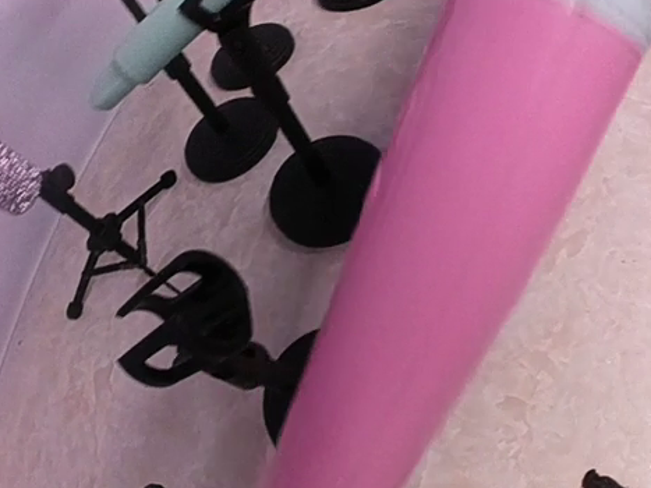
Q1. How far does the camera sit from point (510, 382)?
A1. That's 30.8 cm.

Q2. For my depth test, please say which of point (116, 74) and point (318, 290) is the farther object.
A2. Point (318, 290).

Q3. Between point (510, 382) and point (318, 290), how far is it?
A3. My estimate is 16.8 cm.

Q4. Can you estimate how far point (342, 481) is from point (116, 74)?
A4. roughly 27.8 cm

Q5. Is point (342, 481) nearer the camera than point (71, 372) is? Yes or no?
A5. yes

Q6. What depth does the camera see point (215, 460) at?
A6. Around 35.6 cm.

